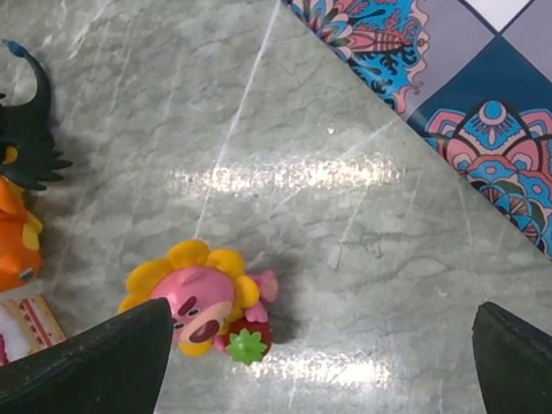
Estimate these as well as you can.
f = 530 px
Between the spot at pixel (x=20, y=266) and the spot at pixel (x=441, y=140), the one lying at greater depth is the spot at pixel (x=20, y=266).
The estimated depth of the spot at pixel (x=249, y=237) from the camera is 26.2 cm.
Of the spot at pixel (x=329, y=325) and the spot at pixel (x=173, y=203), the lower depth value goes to the spot at pixel (x=329, y=325).
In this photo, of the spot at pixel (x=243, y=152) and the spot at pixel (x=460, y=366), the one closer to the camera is the spot at pixel (x=460, y=366).
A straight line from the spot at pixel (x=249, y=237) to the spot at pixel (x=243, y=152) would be 4.2 cm long.
